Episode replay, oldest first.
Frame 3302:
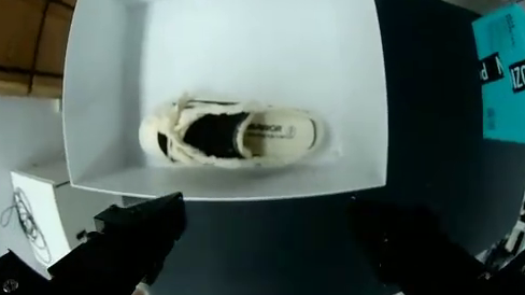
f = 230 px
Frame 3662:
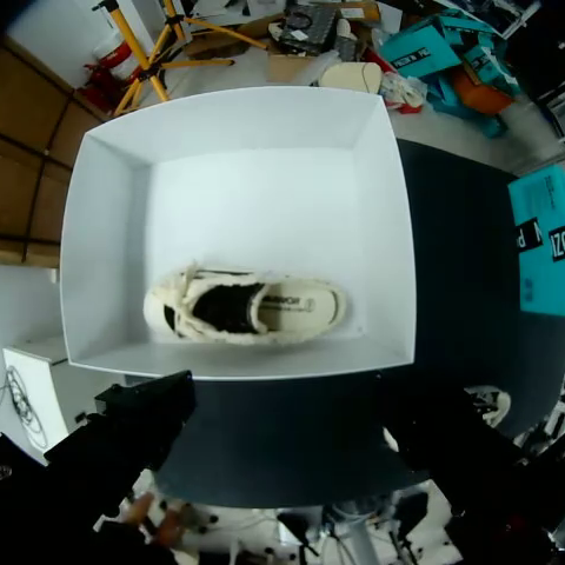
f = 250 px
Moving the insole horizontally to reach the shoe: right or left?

left

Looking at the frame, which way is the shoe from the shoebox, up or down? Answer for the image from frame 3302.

down

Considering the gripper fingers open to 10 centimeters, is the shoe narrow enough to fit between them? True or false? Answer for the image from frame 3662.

True

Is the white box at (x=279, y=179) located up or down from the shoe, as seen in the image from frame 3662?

up

